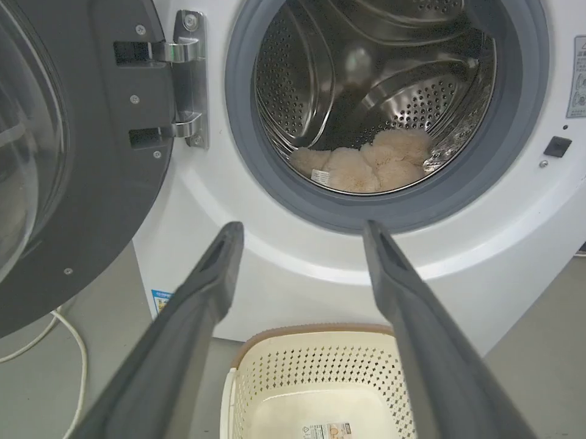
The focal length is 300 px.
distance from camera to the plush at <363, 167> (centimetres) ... 51
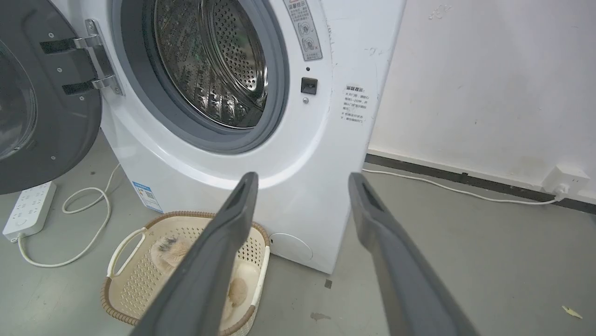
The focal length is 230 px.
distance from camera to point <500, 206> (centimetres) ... 78
